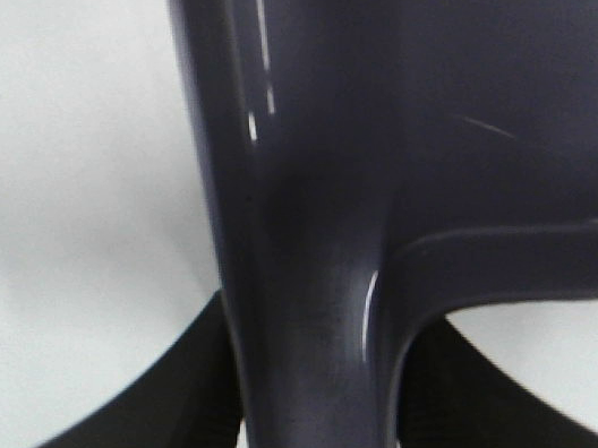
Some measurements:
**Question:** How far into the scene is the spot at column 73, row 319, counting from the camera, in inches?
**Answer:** 5.4 inches or so.

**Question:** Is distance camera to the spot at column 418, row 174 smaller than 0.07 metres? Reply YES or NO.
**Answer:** NO

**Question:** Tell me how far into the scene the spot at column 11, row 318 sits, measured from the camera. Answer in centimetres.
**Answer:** Roughly 13.8 centimetres from the viewpoint.

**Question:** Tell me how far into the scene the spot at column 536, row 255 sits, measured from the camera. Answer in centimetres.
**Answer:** 11.4 centimetres from the camera.

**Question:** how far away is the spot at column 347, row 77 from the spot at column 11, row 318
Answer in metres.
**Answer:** ~0.098 metres

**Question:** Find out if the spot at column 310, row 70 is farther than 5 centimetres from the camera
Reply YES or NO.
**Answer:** YES

